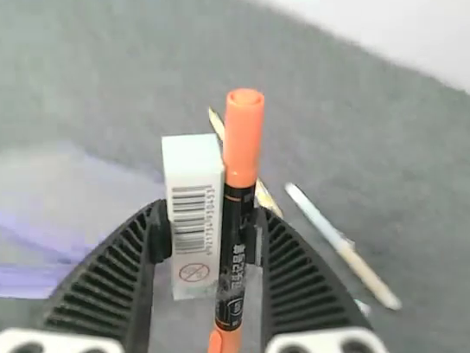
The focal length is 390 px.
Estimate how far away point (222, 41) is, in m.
0.494
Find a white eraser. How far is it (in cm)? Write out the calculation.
Location: (193, 197)
Endpoints: (168, 218), (221, 214)
Span in pixels = sqrt((221 - 168)**2 + (218 - 214)**2) = 53 px
Physical span ~ 1.7 cm
Depth = focal length * physical span / span in pixels = 390 * 1.7 / 53 = 12.5 cm
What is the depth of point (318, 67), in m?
0.496
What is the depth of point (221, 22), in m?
0.509
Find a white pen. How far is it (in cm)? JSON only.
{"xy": [336, 240], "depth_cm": 39.0}
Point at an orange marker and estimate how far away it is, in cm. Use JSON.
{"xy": [239, 145], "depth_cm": 11.1}
